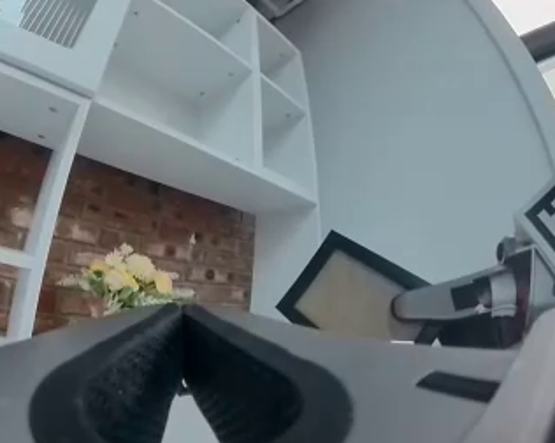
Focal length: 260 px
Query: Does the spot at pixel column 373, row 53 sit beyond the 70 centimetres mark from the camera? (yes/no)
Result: yes
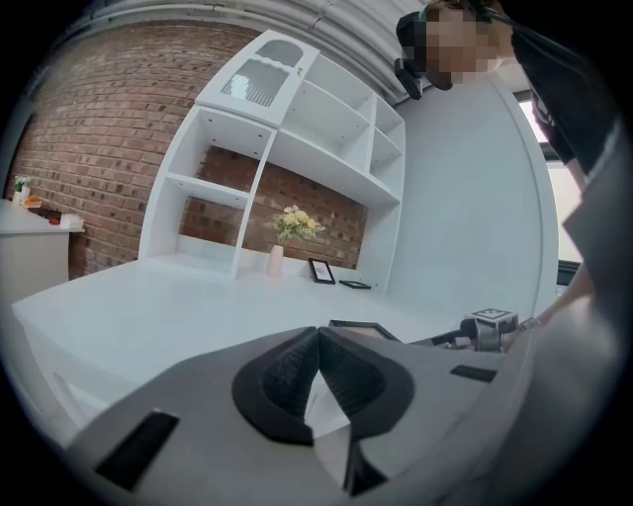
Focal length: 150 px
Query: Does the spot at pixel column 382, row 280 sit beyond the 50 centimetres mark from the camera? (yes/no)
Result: yes
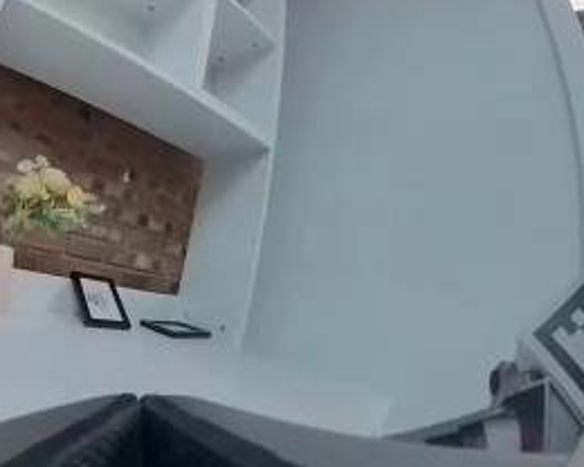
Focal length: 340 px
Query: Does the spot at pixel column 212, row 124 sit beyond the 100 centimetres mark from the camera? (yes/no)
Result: no
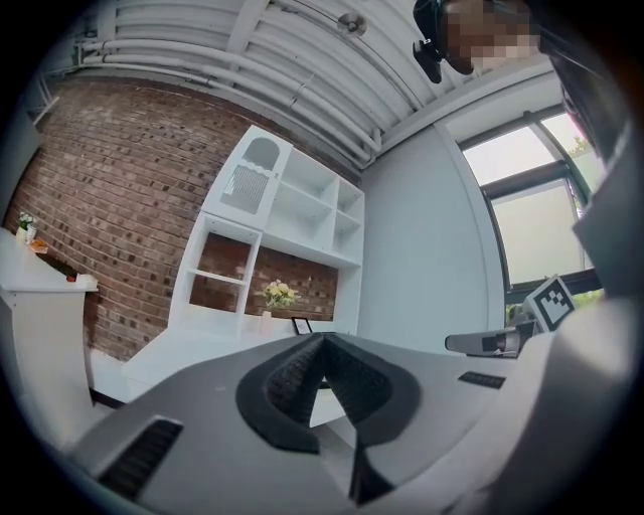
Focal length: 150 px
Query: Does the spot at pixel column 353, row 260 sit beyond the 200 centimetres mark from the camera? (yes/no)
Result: no
